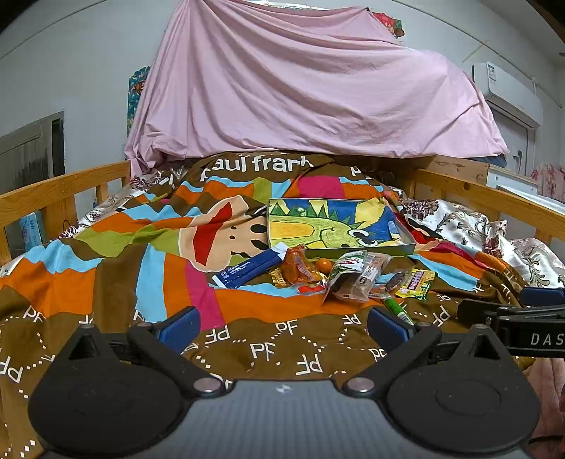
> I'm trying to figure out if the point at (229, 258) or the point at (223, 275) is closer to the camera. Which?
The point at (223, 275) is closer.
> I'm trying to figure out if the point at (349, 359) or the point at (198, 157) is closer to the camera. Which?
The point at (349, 359) is closer.
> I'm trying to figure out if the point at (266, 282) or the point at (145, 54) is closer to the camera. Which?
The point at (266, 282) is closer.
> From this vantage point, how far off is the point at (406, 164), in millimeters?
Its depth is about 952mm.
